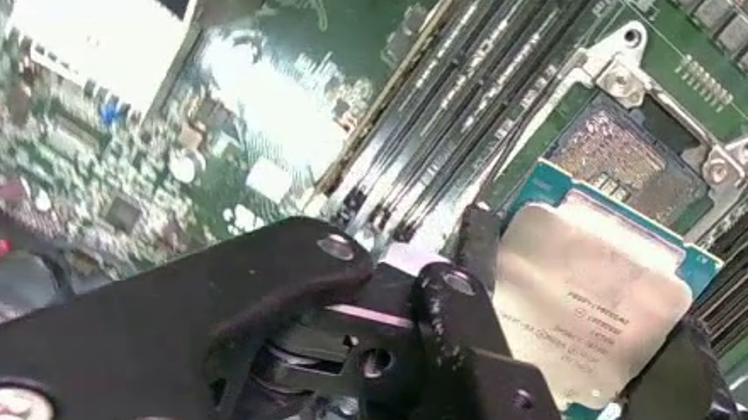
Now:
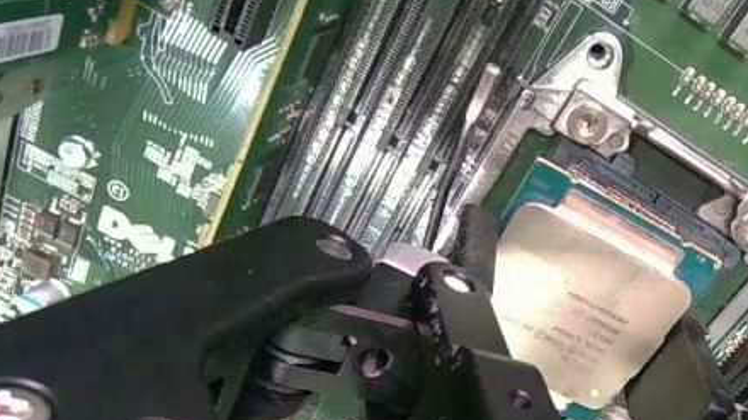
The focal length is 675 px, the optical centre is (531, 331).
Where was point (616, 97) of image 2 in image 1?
[638, 67]
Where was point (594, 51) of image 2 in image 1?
[628, 35]
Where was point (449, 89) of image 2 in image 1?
[527, 46]
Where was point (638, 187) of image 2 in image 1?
[644, 133]
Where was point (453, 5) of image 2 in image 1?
out of view
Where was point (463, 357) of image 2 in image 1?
on the gripper
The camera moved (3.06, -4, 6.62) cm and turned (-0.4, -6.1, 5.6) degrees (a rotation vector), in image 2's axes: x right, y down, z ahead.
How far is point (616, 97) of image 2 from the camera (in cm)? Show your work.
Same point in image 1: (638, 67)
Lens distortion: small
With the camera's turn undone = (638, 67) rotated by (0.4, 6.1, -5.6) degrees = (686, 43)
Parallax in x = 686 - 616 = 70 px
Pixels from centre = 686 - 531 = 155 px
Depth = (focal length * move right - pixels from centre * move ahead) / parallax = (675 * 3.06 - 155 * 6.62) / 70 = (2065.5 - 1026.1) / 70 = 1039.4 / 70 = 14.8 cm
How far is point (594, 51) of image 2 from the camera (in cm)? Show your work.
Same point in image 1: (628, 35)
Lens distortion: small
With the camera's turn undone = (628, 35) rotated by (0.4, 6.1, -5.6) degrees = (673, 12)
Parallax in x = 673 - 594 = 79 px
Pixels from centre = 673 - 531 = 142 px
Depth = (focal length * move right - pixels from centre * move ahead) / parallax = (675 * 3.06 - 142 * 6.62) / 79 = (2065.5 - 940.04) / 79 = 1125.46 / 79 = 14.2 cm
